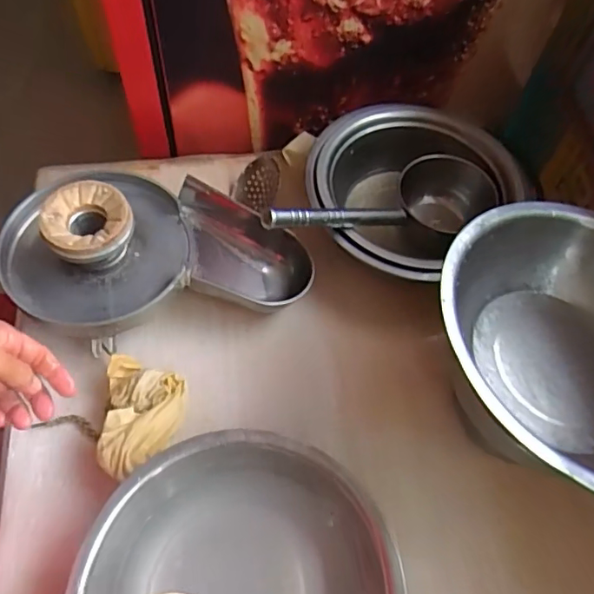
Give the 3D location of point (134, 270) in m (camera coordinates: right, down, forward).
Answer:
(-0.219, -0.036, 0.710)

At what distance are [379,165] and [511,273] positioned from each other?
353mm

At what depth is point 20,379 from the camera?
1.374 ft

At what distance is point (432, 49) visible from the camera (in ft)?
2.68

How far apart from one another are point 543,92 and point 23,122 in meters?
1.82

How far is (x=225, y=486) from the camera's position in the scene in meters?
0.60

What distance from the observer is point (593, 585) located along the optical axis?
0.60 metres

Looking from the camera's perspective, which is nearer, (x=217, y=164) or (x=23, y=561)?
(x=23, y=561)

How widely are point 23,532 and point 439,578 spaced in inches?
18.22

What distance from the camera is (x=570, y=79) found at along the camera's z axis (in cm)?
89.0

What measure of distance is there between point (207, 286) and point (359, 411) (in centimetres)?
25.6

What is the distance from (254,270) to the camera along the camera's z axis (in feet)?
2.52

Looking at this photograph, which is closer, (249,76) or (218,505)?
(218,505)

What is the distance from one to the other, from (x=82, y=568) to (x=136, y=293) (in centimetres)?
32.4

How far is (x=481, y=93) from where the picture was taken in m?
0.90

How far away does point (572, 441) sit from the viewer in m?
0.53

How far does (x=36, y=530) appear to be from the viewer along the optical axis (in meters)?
0.58

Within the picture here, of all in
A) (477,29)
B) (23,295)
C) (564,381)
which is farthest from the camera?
(477,29)

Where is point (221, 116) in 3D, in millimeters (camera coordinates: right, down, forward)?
(-129, -305, 894)

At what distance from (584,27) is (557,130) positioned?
0.17 m

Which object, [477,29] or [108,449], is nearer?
[108,449]

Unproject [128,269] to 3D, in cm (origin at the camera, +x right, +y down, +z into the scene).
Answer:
(-22.5, -3.7, 70.7)

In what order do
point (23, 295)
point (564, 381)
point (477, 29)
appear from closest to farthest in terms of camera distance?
point (564, 381) < point (23, 295) < point (477, 29)
